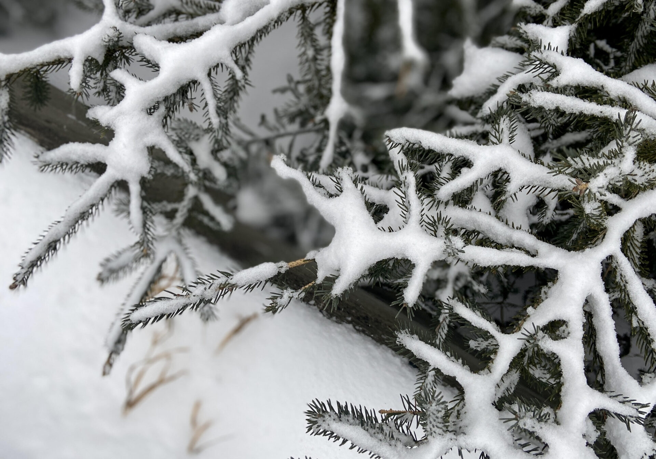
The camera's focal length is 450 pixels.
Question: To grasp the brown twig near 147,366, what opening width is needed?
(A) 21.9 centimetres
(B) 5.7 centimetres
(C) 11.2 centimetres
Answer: B

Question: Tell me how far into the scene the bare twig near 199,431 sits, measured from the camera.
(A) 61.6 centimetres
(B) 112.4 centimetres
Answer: A

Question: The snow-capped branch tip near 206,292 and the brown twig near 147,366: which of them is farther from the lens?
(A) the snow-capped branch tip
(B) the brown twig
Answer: B

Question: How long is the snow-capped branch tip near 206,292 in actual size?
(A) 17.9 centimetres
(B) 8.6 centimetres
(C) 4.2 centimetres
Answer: A

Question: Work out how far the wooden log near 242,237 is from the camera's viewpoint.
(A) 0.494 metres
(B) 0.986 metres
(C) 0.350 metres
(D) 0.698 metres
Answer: D

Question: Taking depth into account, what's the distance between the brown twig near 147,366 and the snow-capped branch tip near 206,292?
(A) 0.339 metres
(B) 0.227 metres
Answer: A

